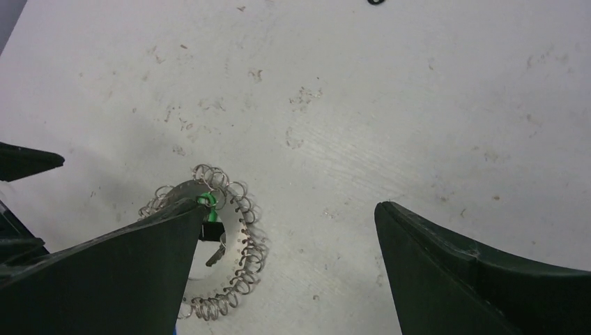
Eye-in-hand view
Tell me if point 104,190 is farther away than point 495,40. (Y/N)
Y
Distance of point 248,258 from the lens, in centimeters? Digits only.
32.3
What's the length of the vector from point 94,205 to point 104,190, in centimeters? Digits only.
2.7
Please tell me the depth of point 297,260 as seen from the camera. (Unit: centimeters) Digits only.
30.5
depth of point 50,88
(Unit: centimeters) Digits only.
48.5
